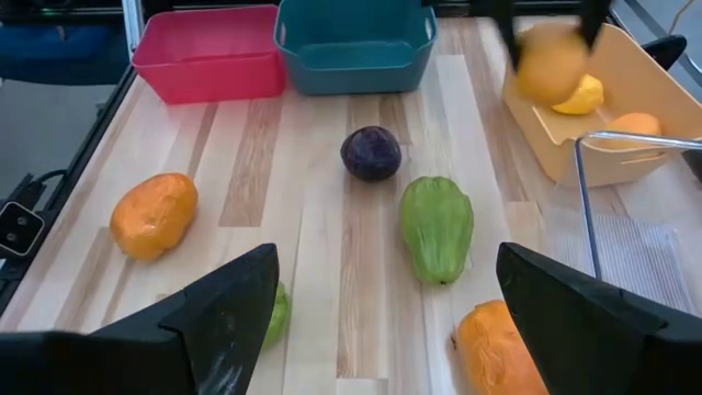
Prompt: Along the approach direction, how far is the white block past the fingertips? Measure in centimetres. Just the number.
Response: Not in the image

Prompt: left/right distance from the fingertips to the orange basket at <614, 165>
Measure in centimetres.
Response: right by 24.3

